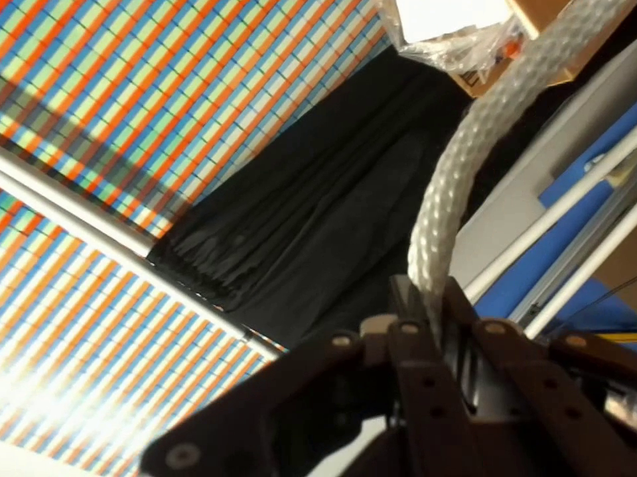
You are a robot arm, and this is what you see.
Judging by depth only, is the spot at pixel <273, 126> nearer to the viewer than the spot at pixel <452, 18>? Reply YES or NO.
NO
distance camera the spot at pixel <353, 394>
11.8 cm
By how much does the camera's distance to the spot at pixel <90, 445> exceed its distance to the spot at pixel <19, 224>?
20.5 cm
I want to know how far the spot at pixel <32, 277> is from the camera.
106.0 cm
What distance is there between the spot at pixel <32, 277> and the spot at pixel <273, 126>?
60.6 cm
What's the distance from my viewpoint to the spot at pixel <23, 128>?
96.2 cm
